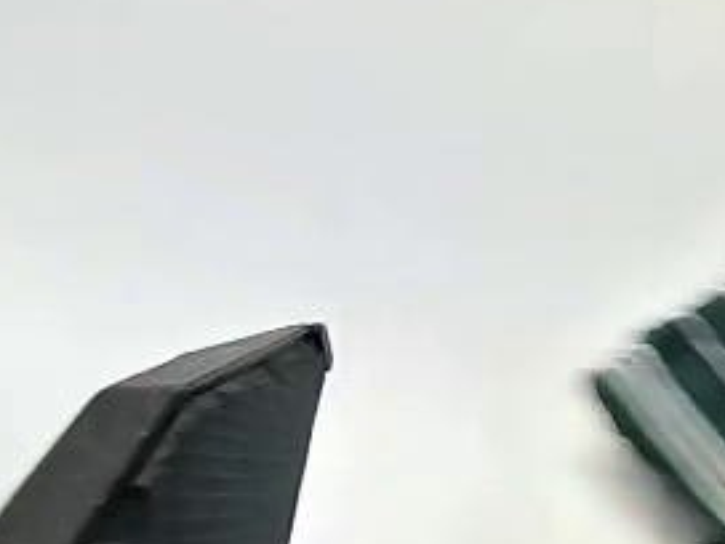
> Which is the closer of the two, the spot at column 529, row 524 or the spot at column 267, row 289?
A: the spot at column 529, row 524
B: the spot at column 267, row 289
A: the spot at column 529, row 524
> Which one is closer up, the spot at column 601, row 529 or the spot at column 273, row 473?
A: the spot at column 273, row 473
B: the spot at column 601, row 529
A: the spot at column 273, row 473
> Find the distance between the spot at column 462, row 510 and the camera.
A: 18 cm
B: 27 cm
A: 18 cm
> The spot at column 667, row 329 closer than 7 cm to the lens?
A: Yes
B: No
B: No
